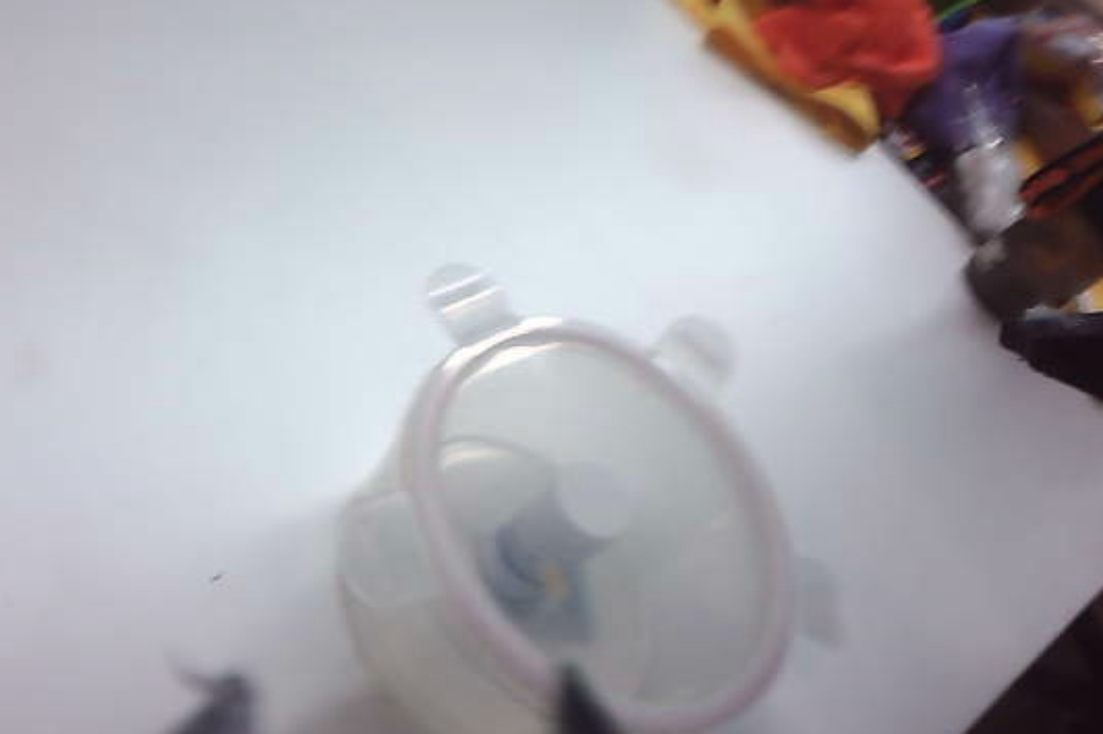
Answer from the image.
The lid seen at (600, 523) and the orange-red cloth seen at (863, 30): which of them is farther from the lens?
orange-red cloth

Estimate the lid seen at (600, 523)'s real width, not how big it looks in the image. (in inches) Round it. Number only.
6

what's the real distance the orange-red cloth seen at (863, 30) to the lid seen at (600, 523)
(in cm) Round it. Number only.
63

